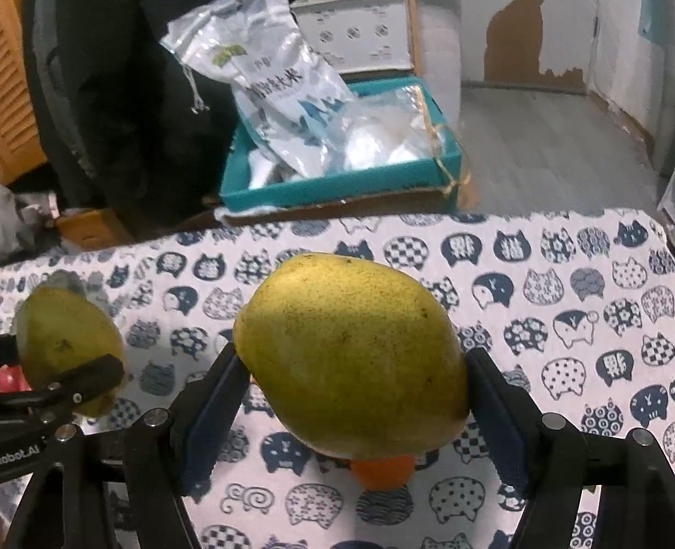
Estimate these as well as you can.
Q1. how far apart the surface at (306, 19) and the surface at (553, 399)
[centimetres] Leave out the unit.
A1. 69.4

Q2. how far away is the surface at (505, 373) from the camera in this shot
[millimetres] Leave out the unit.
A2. 246

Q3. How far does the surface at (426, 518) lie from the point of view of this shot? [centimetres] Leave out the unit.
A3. 18.9

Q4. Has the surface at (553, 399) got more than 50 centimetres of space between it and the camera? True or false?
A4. False

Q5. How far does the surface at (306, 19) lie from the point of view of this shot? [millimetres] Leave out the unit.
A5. 512

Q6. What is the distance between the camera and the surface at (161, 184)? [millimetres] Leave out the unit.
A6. 632

